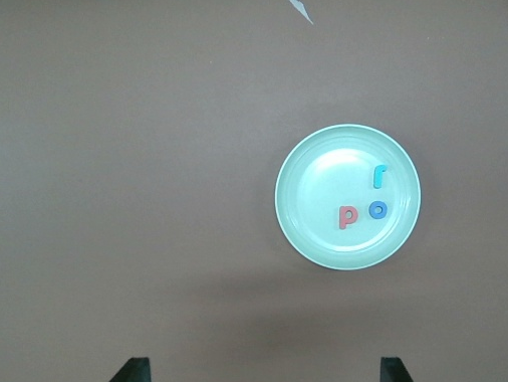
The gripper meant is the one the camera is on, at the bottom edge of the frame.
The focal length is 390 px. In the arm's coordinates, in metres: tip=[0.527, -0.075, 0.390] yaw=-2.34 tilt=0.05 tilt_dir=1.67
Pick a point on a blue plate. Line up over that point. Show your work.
Blue plate: at (346, 191)
Going straight down, the gripper lands at: (292, 229)
Error right in the image ≈ 0.076 m
Error up in the image ≈ 0.050 m
Image right, in the arm's axes = (cos(yaw), sin(yaw)) = (cos(-2.34), sin(-2.34)) = (-0.696, -0.718)
Image up, in the arm's axes = (-sin(yaw), cos(yaw)) = (0.718, -0.696)
Move = error right × image right + error up × image up = 0.076 × (-0.696, -0.718) + 0.050 × (0.718, -0.696) = (-0.017, -0.089) m
New position = tip + move = (0.527, -0.075) + (-0.017, -0.089) = (0.510, -0.164) m
Length of the move = √((-0.017)² + (-0.089)²) = 0.091 m
Lined up to begin with (within 0.02 m)? 0.091 ≥ 0.02, so no
